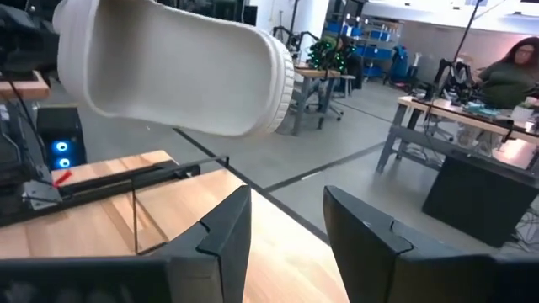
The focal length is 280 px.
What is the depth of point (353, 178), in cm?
282.6
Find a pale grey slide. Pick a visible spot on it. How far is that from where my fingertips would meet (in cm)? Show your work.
Where the fingertips would meet: at (294, 195), depth ≈ 10.9 cm
Pale grey slide: at (169, 66), depth ≈ 21.6 cm
Ahead = object depth - fingertip depth = 21.6 - 10.9 = 10.7 cm
Right of the fingertips ≈ -8.8 cm
Down from the fingertips ≈ -8.3 cm
Distance = √(ahead² + right² + down²) = √(10.7² + (-8.8)² + (-8.3)²) = 16.1 cm
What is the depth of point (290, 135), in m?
3.642
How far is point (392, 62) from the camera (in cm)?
524.2
